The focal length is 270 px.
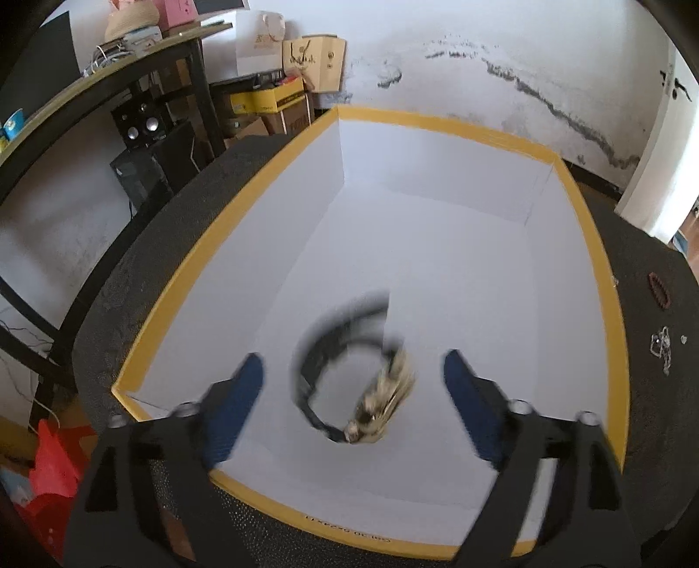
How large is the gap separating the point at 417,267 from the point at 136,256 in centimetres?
36.4

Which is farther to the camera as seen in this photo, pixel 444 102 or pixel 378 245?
pixel 444 102

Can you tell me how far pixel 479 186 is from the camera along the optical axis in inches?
10.09

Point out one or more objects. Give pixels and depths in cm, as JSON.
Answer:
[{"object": "dark strap", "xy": [349, 375], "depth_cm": 19.2}]

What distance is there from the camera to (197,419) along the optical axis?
6.4 cm

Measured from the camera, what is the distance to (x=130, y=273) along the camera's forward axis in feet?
0.876

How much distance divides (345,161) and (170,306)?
25.1 cm

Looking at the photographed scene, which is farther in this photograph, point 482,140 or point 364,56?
point 364,56

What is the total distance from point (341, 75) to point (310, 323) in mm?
1568

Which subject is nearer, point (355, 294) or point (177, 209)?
point (355, 294)

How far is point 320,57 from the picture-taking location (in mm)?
1004

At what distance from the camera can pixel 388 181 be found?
0.977 ft

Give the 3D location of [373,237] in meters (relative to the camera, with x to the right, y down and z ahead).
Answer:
(0.023, -0.046, 0.268)

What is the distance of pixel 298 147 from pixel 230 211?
91 millimetres

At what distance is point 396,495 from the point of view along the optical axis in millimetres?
139

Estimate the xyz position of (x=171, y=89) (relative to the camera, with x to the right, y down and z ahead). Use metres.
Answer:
(-0.826, -0.893, 0.776)

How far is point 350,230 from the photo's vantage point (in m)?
0.276

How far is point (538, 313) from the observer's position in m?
0.204
